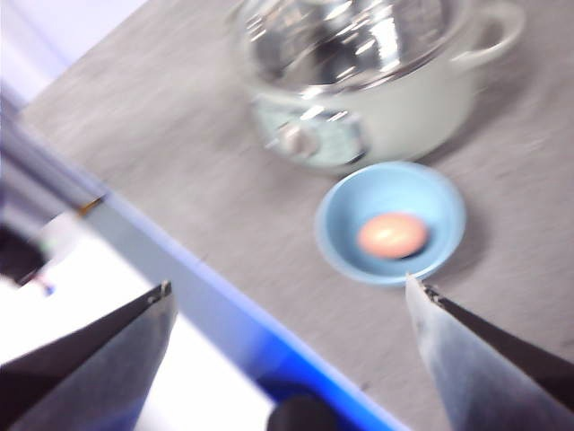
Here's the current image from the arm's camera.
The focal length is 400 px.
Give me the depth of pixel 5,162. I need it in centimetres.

136.8 cm

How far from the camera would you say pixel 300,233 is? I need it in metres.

0.436 m

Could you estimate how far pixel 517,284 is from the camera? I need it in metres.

0.346 m

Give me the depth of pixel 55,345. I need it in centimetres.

8.6 cm

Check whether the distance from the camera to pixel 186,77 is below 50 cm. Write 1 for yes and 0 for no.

0

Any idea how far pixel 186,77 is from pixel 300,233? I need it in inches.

14.2 in

